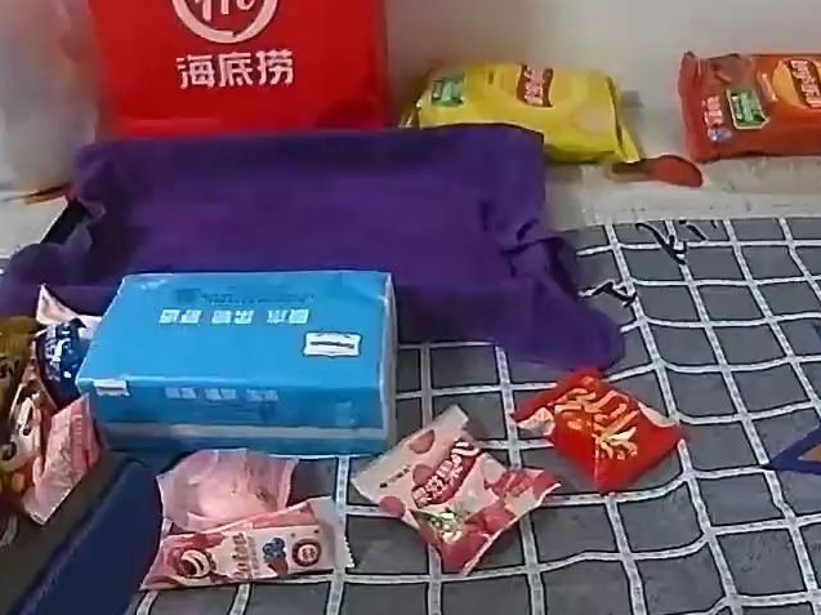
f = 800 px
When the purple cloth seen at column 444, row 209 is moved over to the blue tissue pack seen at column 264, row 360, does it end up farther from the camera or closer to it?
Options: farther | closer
closer
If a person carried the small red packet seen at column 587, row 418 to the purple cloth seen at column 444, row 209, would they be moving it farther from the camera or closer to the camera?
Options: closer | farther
farther
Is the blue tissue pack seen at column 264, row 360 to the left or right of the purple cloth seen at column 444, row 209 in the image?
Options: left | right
left
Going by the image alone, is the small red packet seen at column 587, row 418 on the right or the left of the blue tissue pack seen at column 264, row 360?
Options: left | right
right
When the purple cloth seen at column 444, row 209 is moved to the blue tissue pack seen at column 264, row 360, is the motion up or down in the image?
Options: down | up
down
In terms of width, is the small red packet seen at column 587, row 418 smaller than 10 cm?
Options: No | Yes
Yes
